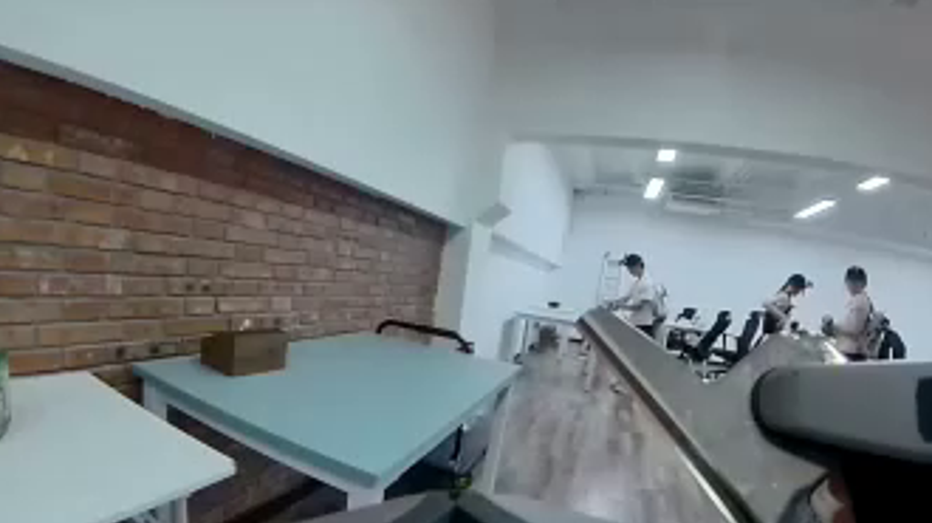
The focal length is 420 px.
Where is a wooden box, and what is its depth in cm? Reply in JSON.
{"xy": [238, 354], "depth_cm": 102.4}
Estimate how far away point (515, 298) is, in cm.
470.0
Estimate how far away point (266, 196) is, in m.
1.351
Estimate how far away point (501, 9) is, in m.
2.768
